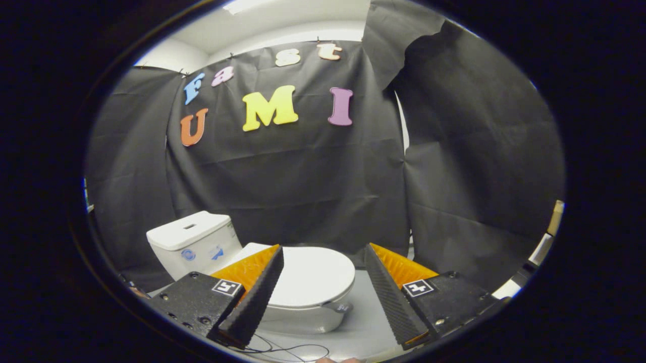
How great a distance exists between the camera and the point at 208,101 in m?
0.91

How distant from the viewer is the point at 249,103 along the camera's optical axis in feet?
3.07

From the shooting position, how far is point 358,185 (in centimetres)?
104.2

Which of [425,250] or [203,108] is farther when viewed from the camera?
[203,108]

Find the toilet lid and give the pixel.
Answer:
(315, 275)

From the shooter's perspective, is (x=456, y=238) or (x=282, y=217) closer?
(x=456, y=238)

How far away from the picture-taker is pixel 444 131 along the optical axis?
1.693ft

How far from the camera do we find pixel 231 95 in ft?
3.00

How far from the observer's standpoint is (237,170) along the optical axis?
3.371 feet

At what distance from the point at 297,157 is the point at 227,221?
2.055 ft

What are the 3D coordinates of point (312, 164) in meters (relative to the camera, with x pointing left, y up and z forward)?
(0.095, 0.142, 1.030)

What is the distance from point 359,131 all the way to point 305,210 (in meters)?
0.70

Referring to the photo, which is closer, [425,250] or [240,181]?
[425,250]

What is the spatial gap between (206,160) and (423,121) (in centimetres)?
148.0

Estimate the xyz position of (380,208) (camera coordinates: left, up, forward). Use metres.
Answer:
(-0.341, -0.184, 0.997)

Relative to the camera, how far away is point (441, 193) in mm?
571

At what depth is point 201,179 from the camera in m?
1.03

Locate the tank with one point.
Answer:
(194, 242)

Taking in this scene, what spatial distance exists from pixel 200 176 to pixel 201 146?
275 mm
